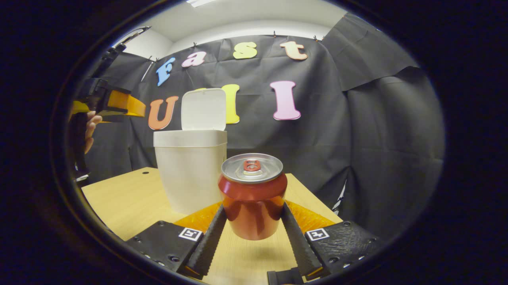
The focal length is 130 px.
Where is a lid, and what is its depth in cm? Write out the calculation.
Pixel: (249, 168)
Edge pixels: (221, 168), (282, 168)
Size in pixels = 282 − 221 = 61 px
True size ≈ 5.4 cm
Distance from the camera = focal length × true size / size in pixels = 130 × 5.4 / 61 = 11.5 cm
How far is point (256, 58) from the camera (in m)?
0.735
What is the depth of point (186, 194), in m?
0.302
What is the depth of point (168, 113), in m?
0.775
